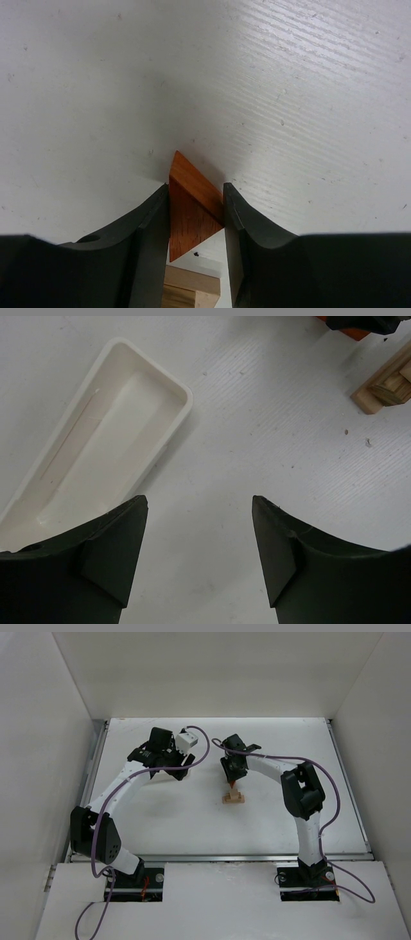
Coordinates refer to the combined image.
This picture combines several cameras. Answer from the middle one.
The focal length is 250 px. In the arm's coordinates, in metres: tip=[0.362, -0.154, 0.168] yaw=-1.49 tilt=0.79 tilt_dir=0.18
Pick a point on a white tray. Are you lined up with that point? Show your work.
White tray: at (183, 393)
Going straight down, the gripper lands at: (215, 473)
Error right in the image ≈ -0.027 m
Error up in the image ≈ 0.084 m
Image right, in the arm's axes = (cos(yaw), sin(yaw)) = (cos(-1.49), sin(-1.49)) = (0.081, -0.997)
Image up, in the arm's axes = (-sin(yaw), cos(yaw)) = (0.997, 0.081)
Move = error right * image right + error up * image up = -0.027 * (0.081, -0.997) + 0.084 * (0.997, 0.081) = (0.082, 0.034) m
Goal = tip + move = (0.362, -0.154) + (0.082, 0.034) = (0.444, -0.120) m
Length of the move = sqrt(0.082^2 + 0.034^2) = 0.089 m
Lined up (within 0.02 m)? 0.089 >= 0.02, so no
